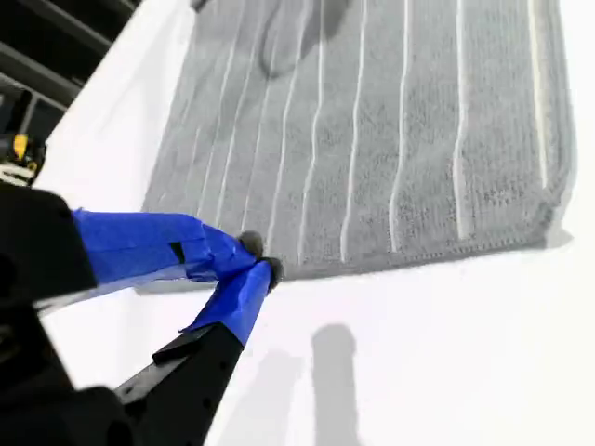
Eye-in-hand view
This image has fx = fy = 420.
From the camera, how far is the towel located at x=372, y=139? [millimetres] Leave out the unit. 179
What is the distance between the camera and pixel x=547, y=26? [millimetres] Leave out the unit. 145
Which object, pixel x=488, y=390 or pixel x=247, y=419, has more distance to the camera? pixel x=247, y=419
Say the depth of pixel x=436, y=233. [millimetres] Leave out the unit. 143
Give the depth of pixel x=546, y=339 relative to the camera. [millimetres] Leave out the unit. 116
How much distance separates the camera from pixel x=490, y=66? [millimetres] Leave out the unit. 152
